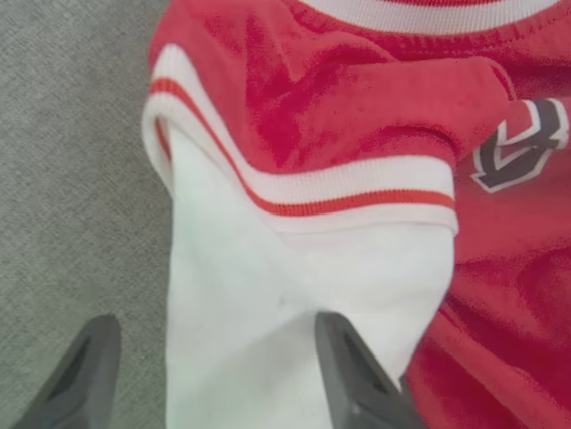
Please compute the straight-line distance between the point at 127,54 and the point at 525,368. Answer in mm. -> 154 mm
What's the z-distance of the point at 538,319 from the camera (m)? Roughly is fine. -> 0.14 m
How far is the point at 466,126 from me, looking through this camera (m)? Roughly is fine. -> 0.13 m
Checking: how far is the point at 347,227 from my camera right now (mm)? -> 115 mm
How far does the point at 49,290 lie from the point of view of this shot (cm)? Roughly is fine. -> 14 cm
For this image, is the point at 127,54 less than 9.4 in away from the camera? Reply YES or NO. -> YES
